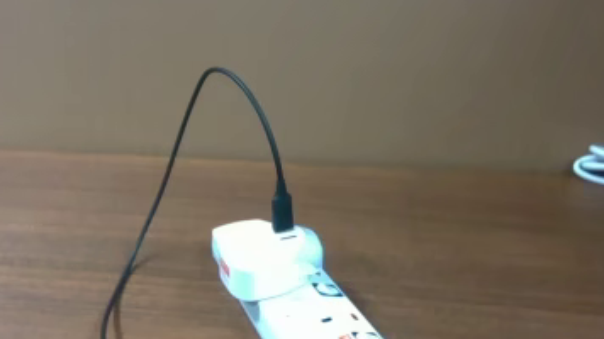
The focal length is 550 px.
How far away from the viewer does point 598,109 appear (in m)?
0.61

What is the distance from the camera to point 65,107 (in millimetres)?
618

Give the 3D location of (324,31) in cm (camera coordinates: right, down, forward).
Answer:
(2.3, -14.5, 58.0)

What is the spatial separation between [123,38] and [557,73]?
1.523 ft

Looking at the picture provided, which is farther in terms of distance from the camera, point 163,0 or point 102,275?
point 163,0

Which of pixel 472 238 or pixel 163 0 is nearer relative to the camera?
pixel 472 238

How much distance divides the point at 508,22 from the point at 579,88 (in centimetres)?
11.1

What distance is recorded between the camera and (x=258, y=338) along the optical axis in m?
0.37

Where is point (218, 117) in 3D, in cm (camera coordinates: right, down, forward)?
(-9.6, -5.9, 62.3)

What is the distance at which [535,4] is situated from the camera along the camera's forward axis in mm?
568

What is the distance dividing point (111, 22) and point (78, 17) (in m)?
0.04

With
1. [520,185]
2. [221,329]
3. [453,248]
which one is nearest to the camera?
[221,329]

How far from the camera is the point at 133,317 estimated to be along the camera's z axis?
37.6cm

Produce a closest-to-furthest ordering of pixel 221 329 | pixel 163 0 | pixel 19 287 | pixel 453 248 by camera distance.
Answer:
pixel 221 329 → pixel 19 287 → pixel 453 248 → pixel 163 0

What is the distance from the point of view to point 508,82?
603 mm

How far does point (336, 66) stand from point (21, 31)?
345mm

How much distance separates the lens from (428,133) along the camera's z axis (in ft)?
2.06

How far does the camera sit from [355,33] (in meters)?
0.58

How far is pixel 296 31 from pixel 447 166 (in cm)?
23.1

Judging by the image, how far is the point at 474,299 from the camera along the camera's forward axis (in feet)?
1.38

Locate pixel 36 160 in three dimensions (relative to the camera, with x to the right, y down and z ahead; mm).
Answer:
(-303, -11, 610)

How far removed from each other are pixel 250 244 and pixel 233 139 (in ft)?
0.93
